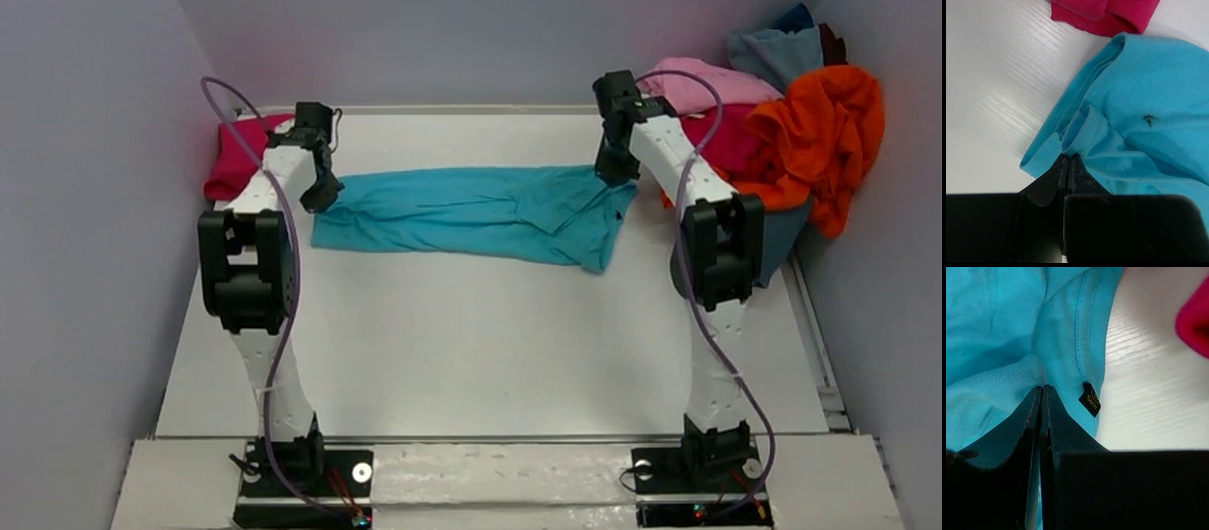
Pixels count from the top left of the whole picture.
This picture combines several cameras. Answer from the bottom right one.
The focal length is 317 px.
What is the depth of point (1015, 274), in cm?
18.8
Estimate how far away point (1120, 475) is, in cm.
3.1
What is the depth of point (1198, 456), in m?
0.033
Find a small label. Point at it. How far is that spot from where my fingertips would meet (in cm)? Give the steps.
Where the fingertips would meet: at (1043, 393), depth ≈ 14.9 cm
Small label: at (1090, 399), depth ≈ 20.7 cm
Ahead = object depth - fingertip depth = 20.7 - 14.9 = 5.8 cm
Right of the fingertips ≈ 2.8 cm
Down from the fingertips ≈ 1.2 cm
Distance = sqrt(ahead^2 + right^2 + down^2) = sqrt(5.8^2 + 2.8^2 + 1.2^2) = 6.6 cm
